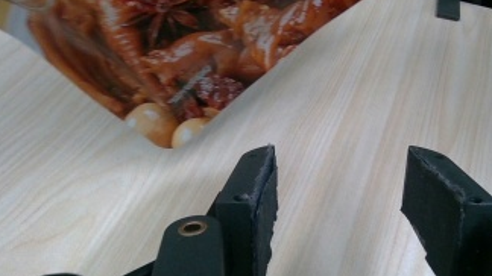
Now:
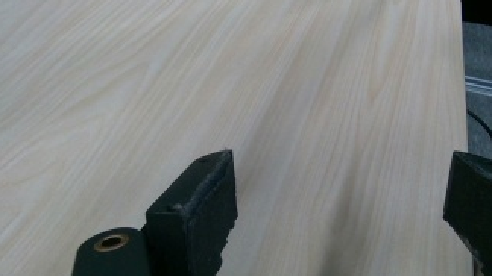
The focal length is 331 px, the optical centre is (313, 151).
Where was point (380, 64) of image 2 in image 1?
[451, 112]
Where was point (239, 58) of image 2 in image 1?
[290, 94]
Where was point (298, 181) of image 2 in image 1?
[358, 265]
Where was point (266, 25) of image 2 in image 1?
[320, 52]
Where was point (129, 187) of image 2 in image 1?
hidden
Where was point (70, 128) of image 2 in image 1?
[103, 173]
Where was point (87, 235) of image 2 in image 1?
out of view
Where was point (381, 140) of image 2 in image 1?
hidden
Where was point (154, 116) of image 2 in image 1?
[194, 164]
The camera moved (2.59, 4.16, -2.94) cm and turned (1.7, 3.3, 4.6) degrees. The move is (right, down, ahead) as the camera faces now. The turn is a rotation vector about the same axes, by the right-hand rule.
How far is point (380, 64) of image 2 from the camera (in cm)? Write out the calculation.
In image 1: (451, 112)
Lens distortion: small
Corrected for the turn = (451, 112) rotated by (-1.7, -3.3, -4.6) degrees = (426, 113)
Disparity in y = 113 − 64 = 49 px
Pixels from centre = 113 − 151 = -38 px
Depth = (focal length × move down − pixels from centre × move ahead) ÷ disparity = (331 × 4.16 − (-38) × (-2.94)) ÷ 49 = (1376.96 − 111.72) ÷ 49 = 1265.24 ÷ 49 = 25.8 cm
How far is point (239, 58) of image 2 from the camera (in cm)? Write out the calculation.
In image 1: (290, 94)
Lens distortion: small
Corrected for the turn = (290, 94) rotated by (-1.7, -3.3, -4.6) degrees = (267, 107)
Disparity in y = 107 − 58 = 49 px
Pixels from centre = 107 − 151 = -44 px
Depth = (focal length × move down − pixels from centre × move ahead) ÷ disparity = (331 × 4.16 − (-44) × (-2.94)) ÷ 49 = (1376.96 − 129.36) ÷ 49 = 1247.6 ÷ 49 = 25.5 cm
